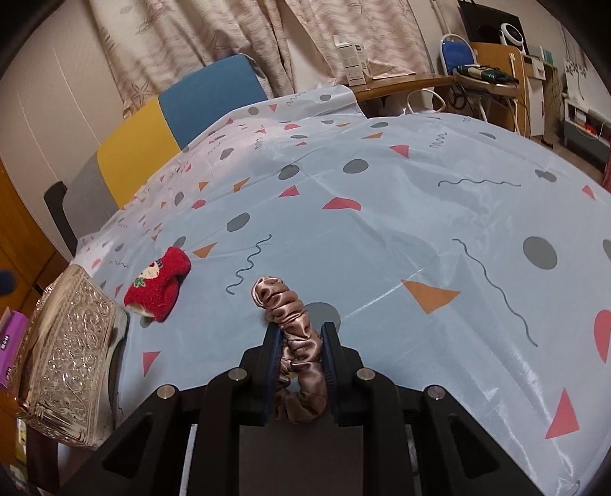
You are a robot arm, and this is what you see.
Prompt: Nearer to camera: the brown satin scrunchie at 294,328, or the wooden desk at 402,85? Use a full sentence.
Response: Comparing how far the brown satin scrunchie at 294,328 and the wooden desk at 402,85 are from the camera, the nearer is the brown satin scrunchie.

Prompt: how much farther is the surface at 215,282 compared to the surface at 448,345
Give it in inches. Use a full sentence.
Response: Depth-wise, the surface at 215,282 exceeds the surface at 448,345 by 4 inches.

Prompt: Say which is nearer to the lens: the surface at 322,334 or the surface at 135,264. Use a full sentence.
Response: Between the surface at 135,264 and the surface at 322,334, the nearer to the camera turns out to be the surface at 322,334.

